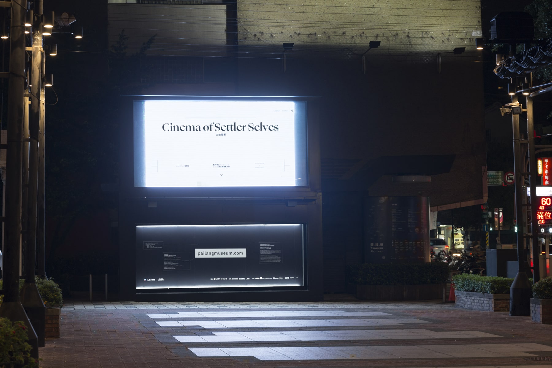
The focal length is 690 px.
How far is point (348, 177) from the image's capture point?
24.4 metres

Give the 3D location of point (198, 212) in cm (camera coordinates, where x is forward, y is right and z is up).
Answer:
(2212, -251, -93)

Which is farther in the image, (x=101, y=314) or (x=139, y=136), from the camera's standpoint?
(x=139, y=136)

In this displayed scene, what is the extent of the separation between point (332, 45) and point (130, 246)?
37.4 feet

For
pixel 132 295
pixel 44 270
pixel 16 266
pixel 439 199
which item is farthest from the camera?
pixel 439 199

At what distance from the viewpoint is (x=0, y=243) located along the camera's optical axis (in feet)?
86.5

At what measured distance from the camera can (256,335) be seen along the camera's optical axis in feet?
45.9

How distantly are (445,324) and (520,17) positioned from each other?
319 inches

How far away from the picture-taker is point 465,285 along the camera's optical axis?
66.3 ft

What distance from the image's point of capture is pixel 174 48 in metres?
27.6

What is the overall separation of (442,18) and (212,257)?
14.0 m

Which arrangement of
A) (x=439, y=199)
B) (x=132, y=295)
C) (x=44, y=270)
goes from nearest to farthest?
1. (x=44, y=270)
2. (x=132, y=295)
3. (x=439, y=199)

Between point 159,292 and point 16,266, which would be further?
point 159,292

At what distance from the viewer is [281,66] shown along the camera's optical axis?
2662cm

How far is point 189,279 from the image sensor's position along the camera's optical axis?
22062mm

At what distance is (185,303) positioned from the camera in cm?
2142

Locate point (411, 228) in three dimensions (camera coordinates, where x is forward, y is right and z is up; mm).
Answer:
(23344, 4623, -1520)

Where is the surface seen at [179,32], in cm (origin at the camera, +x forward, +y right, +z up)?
(2812, -396, 621)

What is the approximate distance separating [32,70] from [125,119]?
26.4 feet

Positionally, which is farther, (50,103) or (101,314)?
(50,103)

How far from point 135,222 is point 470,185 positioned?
13665 mm

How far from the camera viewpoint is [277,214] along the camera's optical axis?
2252 cm

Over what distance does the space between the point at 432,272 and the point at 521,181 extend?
589cm
